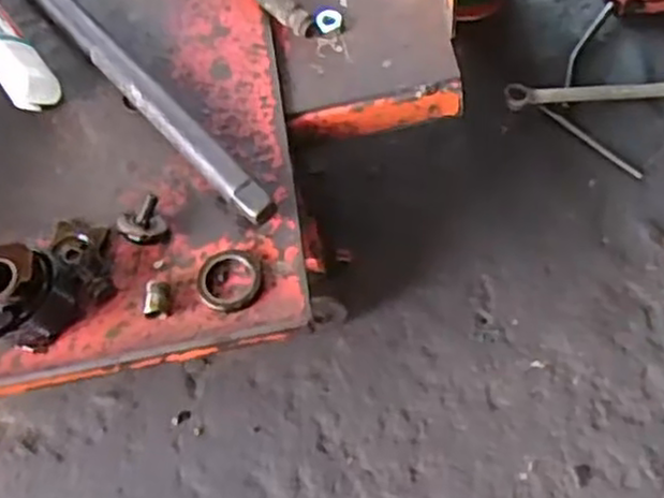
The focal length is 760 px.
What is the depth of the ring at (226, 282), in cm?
32.2
